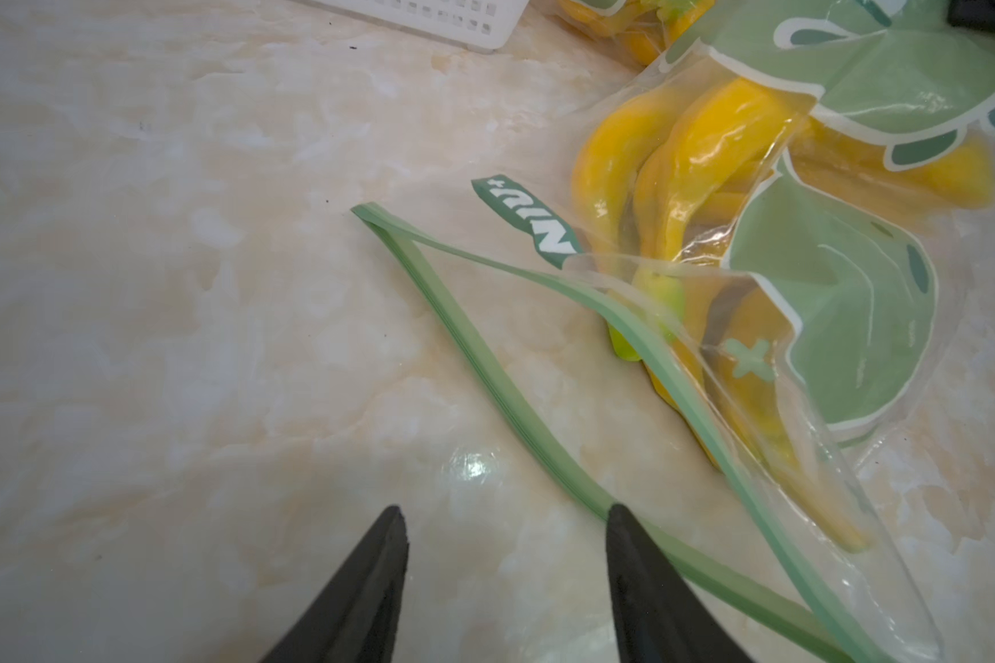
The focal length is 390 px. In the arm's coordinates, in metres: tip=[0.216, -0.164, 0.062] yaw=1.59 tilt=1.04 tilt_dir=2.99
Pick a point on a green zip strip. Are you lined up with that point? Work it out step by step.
Green zip strip: at (750, 597)
Going straight down, the gripper lands at: (465, 539)
Offset right in the picture ≈ 0.118 m
Offset up in the picture ≈ -0.019 m
Picture right, in the arm's axes = (cos(yaw), sin(yaw)) = (cos(1.59), sin(1.59)) = (-0.019, 1.000)
Picture up, in the arm's axes = (-sin(yaw), cos(yaw)) = (-1.000, -0.019)
Move = offset right · picture right + offset up · picture up = 0.118 · (-0.019, 1.000) + (-0.019) · (-1.000, -0.019) = (0.017, 0.118) m
New position = tip + move = (0.216, -0.164) + (0.017, 0.118) = (0.233, -0.046) m
Distance to move = √(0.017² + 0.118²) = 0.119 m
Lined up (within 0.02 m)? 0.119 ≥ 0.02, so no
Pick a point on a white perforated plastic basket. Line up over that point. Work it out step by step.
White perforated plastic basket: at (464, 9)
Going straight down, the gripper lands at: (465, 539)
Offset right in the picture ≈ -0.022 m
Offset up in the picture ≈ 0.289 m
Picture right, in the arm's axes = (cos(yaw), sin(yaw)) = (cos(1.59), sin(1.59)) = (-0.019, 1.000)
Picture up, in the arm's axes = (-sin(yaw), cos(yaw)) = (-1.000, -0.019)
Move = offset right · picture right + offset up · picture up = -0.022 · (-0.019, 1.000) + 0.289 · (-1.000, -0.019) = (-0.289, -0.027) m
New position = tip + move = (0.216, -0.164) + (-0.289, -0.027) = (-0.073, -0.191) m
Distance to move = √((-0.289)² + (-0.027)²) = 0.290 m
Lined up before moving (within 0.02 m)? 0.290 ≥ 0.02, so no
